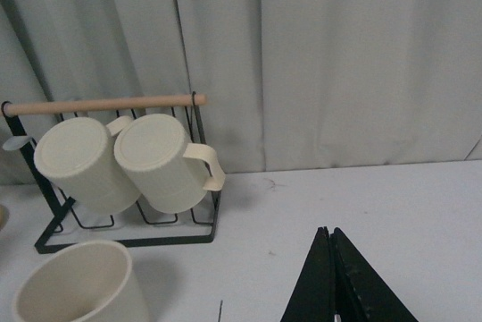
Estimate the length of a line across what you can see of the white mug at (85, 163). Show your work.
True size ≈ 10.5 cm
Endpoints: (80, 117), (90, 209)
Size in pixels = √((90 − 80)² + (209 − 117)²) = 93 px
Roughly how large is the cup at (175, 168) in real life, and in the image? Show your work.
True size ≈ 11.8 cm
Endpoints: (137, 119), (200, 200)
Size in pixels = √((200 − 137)² + (200 − 119)²) = 103 px
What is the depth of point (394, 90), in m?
0.49
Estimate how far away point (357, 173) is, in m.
0.59
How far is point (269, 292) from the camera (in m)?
0.40
